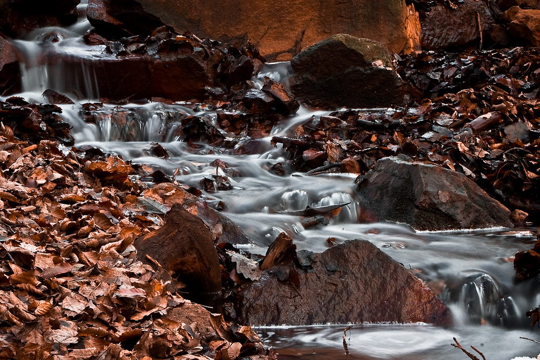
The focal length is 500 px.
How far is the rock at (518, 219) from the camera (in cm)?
457.8
